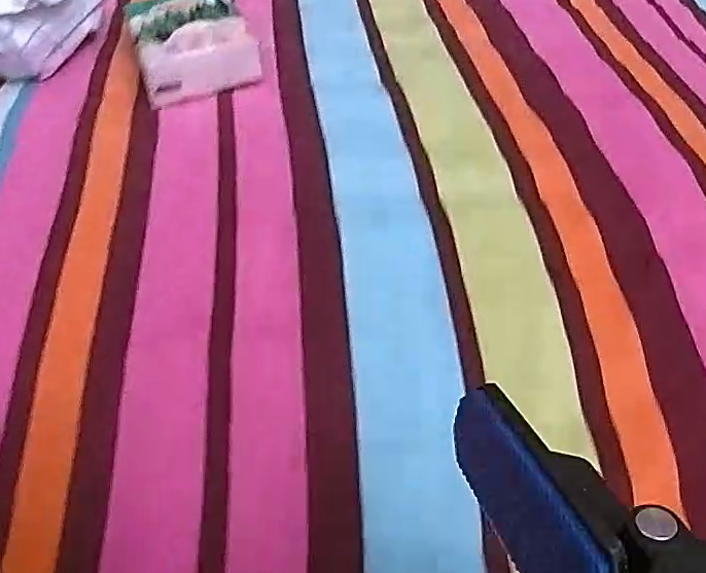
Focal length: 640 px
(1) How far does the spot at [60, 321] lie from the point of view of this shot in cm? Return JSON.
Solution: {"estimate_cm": 18.9}
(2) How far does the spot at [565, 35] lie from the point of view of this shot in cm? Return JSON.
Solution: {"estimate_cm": 29.9}
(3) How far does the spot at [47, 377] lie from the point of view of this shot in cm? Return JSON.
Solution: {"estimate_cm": 17.7}
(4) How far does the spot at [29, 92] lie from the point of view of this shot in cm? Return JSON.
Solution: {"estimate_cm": 26.6}
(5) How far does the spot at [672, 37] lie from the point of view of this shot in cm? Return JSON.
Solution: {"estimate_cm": 30.4}
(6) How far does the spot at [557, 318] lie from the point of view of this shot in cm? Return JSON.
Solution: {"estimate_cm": 19.5}
